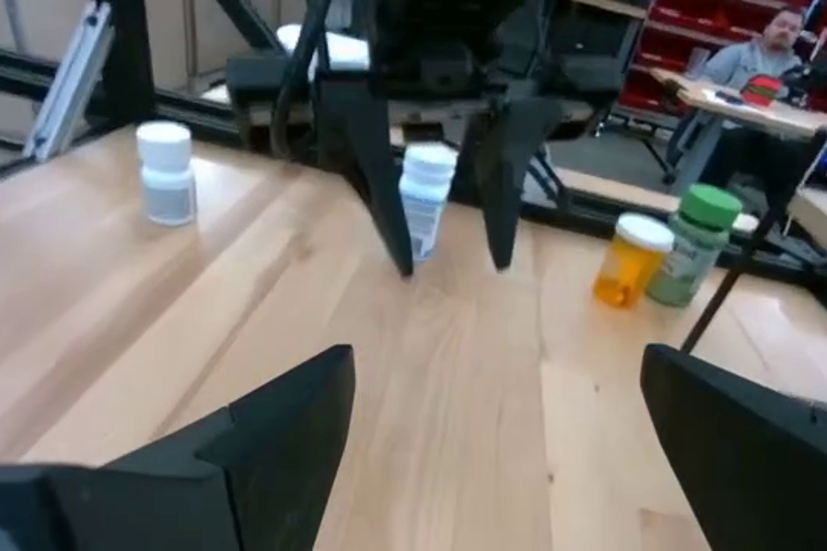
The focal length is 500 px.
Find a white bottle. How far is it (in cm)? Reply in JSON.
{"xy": [166, 173], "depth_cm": 34.6}
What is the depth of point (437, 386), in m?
0.29
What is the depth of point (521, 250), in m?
0.46
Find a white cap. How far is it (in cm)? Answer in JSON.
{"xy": [163, 136], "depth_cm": 33.5}
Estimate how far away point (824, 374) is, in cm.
39.4
